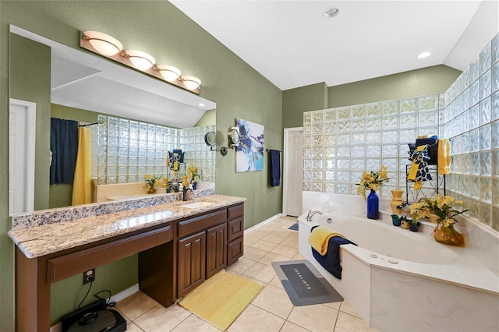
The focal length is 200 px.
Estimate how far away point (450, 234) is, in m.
1.794
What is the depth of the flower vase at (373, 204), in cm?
258.6
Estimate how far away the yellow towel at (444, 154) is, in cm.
194.3
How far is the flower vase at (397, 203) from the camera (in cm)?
248.2
